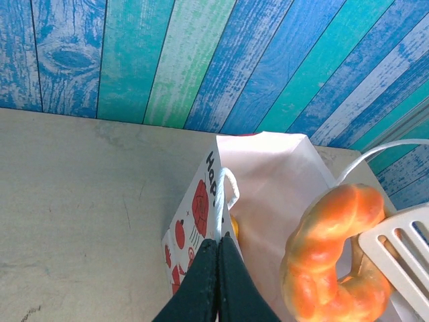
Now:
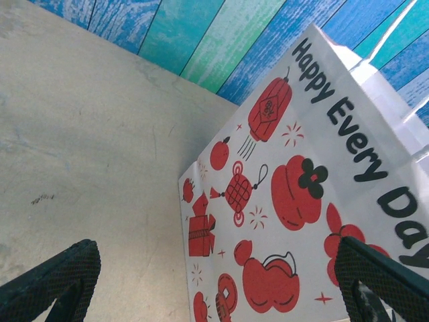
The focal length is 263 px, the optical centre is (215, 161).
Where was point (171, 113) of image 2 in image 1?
[139, 171]
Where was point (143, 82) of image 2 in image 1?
[105, 149]
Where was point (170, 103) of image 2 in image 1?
[136, 161]
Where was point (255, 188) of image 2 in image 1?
hidden
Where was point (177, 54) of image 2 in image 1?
[133, 105]
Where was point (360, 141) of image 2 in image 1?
hidden
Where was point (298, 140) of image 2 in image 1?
hidden
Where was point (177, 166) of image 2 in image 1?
[152, 229]
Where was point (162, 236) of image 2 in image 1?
[146, 308]
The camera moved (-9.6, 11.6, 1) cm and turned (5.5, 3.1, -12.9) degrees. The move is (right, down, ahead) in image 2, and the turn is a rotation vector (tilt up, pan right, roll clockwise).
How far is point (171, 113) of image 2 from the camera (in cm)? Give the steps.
Match in image 1: (139, 171)
Lens distortion: small
Corrected for the turn = (139, 171) rotated by (-5.5, -3.1, 12.9) degrees = (120, 177)
Parallax in y = 177 − 113 = 64 px
Pixels from centre = 177 − 161 = 16 px
Depth = (focal length × move down − pixels from centre × move ahead) / parallax = (263 × 11.6 − 16 × 1) / 64 = (3050.8 − 16) / 64 = 3034.8 / 64 = 47.4 cm
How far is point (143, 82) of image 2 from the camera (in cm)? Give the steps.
Match in image 1: (105, 149)
Lens distortion: small
Corrected for the turn = (105, 149) rotated by (-5.5, -3.1, 12.9) degrees = (91, 148)
Parallax in y = 148 − 82 = 66 px
Pixels from centre = 148 − 161 = -13 px
Depth = (focal length × move down − pixels from centre × move ahead) / parallax = (263 × 11.6 − (-13) × 1) / 66 = (3050.8 − (-13)) / 66 = 3063.8 / 66 = 46.4 cm
